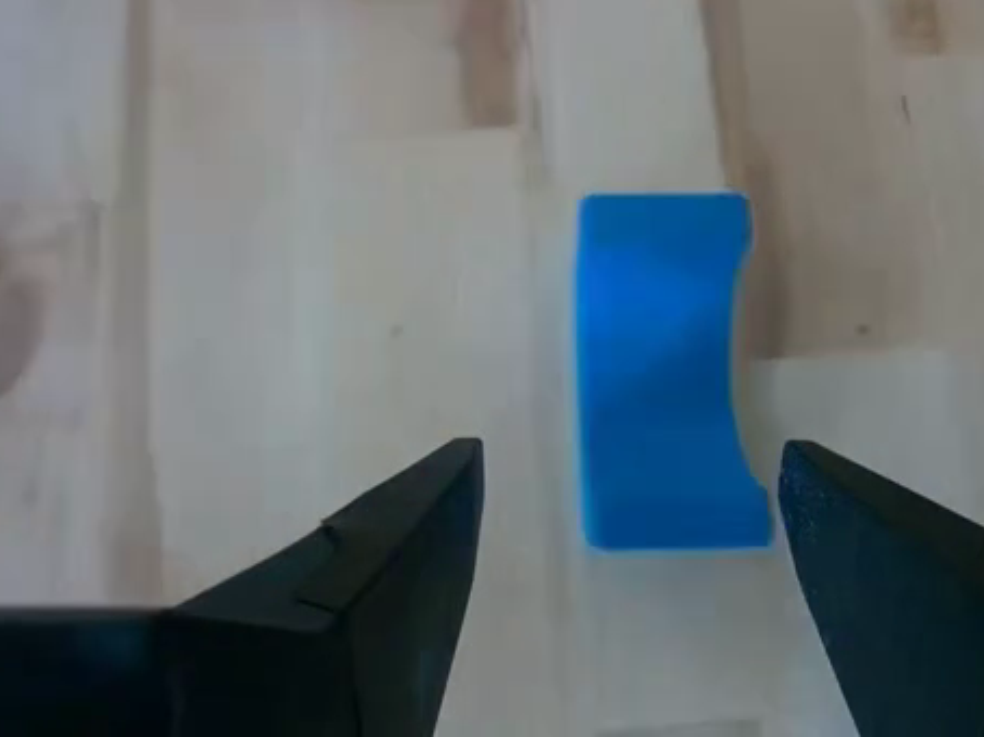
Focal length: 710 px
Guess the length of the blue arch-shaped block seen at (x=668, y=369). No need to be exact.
Somewhere around 6 cm.
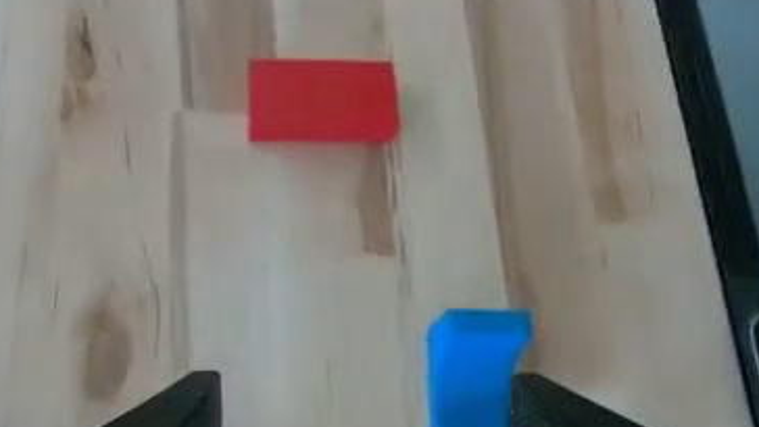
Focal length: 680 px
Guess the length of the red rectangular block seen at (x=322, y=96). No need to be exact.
Somewhere around 6 cm.
